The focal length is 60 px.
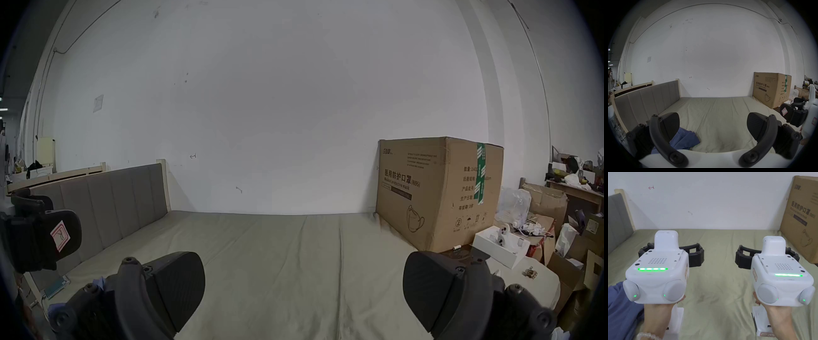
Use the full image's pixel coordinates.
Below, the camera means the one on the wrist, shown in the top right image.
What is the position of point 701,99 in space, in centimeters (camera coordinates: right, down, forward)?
(-20.6, 26.6, 108.0)

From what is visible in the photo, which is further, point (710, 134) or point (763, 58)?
point (763, 58)

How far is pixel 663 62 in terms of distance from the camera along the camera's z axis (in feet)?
3.460

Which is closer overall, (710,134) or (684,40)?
(710,134)

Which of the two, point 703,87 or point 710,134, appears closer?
point 710,134

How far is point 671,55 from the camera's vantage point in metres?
1.031

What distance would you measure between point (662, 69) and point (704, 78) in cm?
99.4

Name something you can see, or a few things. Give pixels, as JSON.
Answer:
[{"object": "shirt", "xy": [685, 141]}]

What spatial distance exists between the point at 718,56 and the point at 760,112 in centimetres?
108.2

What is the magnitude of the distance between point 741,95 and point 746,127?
81.7 centimetres

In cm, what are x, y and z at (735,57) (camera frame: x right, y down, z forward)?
(41.5, -49.0, 103.6)

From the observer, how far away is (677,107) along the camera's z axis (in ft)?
2.477

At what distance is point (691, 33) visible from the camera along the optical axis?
37.34 inches

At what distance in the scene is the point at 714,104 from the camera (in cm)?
87.6

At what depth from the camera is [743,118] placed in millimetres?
525

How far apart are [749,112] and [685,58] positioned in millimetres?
1327

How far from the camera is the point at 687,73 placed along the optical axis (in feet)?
3.603

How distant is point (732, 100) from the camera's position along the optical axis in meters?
0.966
